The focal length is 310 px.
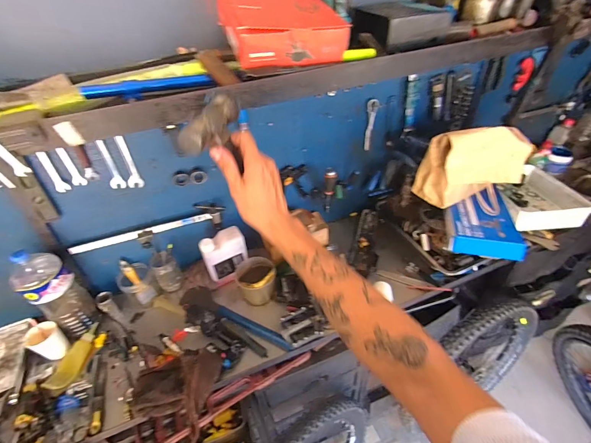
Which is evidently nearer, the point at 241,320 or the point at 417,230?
the point at 241,320

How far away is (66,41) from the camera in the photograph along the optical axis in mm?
698

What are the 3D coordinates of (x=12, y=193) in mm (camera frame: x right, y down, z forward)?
(-634, -62, 686)

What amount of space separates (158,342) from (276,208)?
0.69 metres

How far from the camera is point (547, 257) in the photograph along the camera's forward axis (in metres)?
1.23

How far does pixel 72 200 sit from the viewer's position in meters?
0.77

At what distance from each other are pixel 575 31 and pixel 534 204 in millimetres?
637

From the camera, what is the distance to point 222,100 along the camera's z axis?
16.39 inches

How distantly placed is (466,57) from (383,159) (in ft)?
1.31

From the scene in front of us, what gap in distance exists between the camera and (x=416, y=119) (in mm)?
1030

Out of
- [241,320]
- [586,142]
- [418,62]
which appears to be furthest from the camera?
[586,142]

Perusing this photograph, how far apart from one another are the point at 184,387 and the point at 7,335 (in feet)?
2.00

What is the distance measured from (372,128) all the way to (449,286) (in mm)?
566

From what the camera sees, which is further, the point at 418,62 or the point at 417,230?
the point at 417,230

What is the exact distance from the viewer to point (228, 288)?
96.7cm

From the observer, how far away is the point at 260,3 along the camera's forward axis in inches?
24.18

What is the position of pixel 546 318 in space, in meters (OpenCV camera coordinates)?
(1.423, 0.549, 1.737)

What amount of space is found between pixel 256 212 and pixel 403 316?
22.2 centimetres

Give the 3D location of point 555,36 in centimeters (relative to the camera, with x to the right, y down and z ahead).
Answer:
(64.8, -46.2, 76.6)

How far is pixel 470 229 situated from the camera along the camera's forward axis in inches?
33.54

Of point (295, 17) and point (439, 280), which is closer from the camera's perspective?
point (295, 17)

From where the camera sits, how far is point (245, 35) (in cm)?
53.6

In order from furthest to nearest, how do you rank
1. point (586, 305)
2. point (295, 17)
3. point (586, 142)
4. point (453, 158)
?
point (586, 305), point (586, 142), point (453, 158), point (295, 17)
